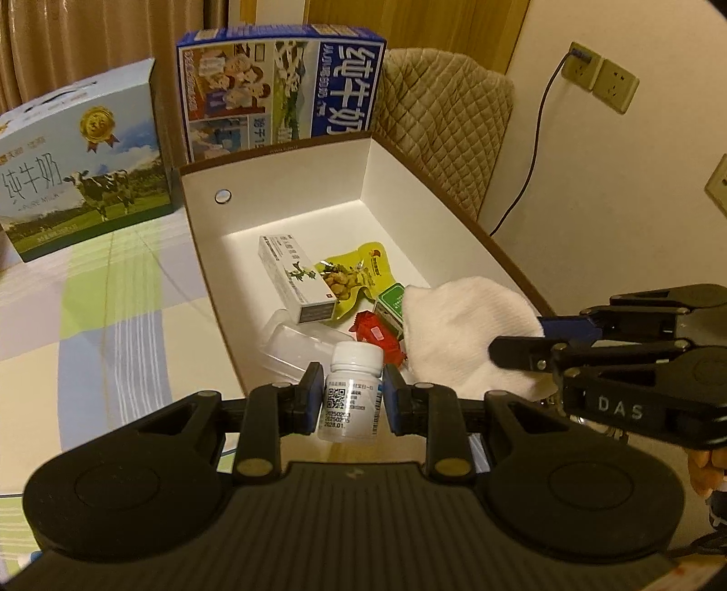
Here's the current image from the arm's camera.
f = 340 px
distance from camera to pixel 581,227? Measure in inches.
24.6 in.

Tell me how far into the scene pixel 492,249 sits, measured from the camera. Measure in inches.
11.9 in.

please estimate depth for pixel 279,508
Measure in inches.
1.9 in.

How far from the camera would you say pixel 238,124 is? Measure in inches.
16.5 in.

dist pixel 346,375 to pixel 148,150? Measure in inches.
14.9 in.

